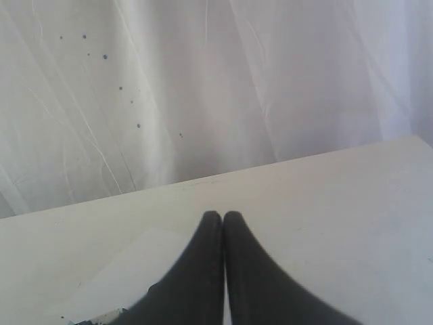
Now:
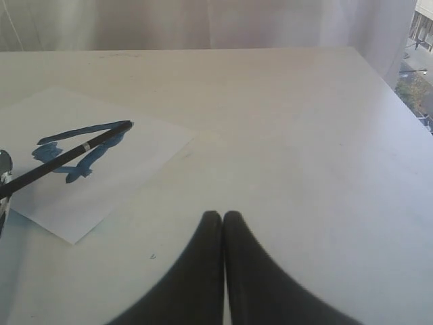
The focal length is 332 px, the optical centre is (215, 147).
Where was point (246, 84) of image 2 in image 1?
[317, 200]
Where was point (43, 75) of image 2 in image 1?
[140, 216]
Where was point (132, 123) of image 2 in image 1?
hidden
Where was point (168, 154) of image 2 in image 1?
hidden
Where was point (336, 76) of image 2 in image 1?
[407, 177]
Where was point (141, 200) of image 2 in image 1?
out of view
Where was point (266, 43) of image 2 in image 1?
[327, 147]
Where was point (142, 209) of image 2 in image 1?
out of view
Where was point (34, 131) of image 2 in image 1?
[141, 278]
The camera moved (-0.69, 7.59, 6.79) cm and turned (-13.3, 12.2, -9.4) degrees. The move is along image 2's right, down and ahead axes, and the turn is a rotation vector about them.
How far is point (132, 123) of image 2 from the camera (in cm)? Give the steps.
Same point in image 1: hidden, so can't triangulate
Estimated depth ≈ 47.6 cm
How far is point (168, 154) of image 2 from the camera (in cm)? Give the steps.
Same point in image 1: hidden, so can't triangulate
Estimated depth ≈ 41.5 cm
